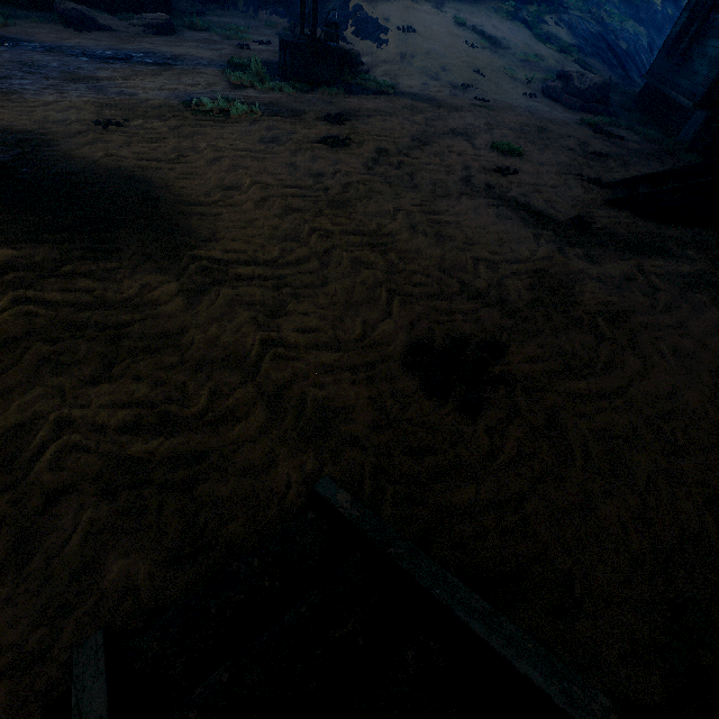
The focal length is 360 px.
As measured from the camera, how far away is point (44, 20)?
33.0 ft

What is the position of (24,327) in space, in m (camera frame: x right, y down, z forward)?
(-2.50, -0.24, 2.68)

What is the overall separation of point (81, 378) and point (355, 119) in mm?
7637

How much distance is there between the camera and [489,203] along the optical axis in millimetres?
5645

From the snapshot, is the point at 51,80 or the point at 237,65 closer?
the point at 51,80

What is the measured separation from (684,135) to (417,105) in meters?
8.32

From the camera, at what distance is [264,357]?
2.80 m

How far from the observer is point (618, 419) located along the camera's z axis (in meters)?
2.63

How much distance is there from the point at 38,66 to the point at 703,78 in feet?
57.9

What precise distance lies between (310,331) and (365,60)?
15.3 metres

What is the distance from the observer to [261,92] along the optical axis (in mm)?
8188

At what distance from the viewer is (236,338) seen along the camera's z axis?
9.55 feet

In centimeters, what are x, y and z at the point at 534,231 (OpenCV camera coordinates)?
(249, -182, 513)

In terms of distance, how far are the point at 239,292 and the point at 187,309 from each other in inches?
18.7

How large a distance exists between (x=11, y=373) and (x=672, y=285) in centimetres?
619

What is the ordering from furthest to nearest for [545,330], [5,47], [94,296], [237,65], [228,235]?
[237,65] → [5,47] → [228,235] → [545,330] → [94,296]

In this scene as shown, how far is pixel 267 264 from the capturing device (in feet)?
12.1

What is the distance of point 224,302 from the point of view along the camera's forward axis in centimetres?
318

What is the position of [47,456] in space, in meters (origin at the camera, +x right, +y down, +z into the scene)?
(-1.77, 0.55, 2.04)

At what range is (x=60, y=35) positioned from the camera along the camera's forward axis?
934 centimetres

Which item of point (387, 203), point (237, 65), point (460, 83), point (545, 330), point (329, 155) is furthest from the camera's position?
point (460, 83)

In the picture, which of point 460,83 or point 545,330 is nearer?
point 545,330

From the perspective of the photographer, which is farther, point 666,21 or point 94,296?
point 666,21
